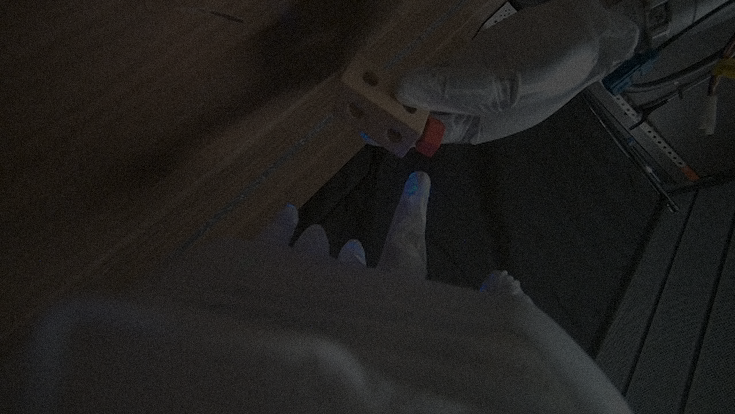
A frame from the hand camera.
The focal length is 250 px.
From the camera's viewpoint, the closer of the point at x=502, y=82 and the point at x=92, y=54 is the point at x=92, y=54.
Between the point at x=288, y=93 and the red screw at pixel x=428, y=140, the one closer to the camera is the red screw at pixel x=428, y=140.
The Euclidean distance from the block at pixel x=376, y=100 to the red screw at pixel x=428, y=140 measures 4 cm.
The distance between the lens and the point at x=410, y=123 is 17 cm.
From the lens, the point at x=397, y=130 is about 17 cm away.
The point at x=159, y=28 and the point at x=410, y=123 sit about 14 cm from each other.
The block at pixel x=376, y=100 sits 16 cm from the camera.
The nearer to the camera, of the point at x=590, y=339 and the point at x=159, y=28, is the point at x=159, y=28.
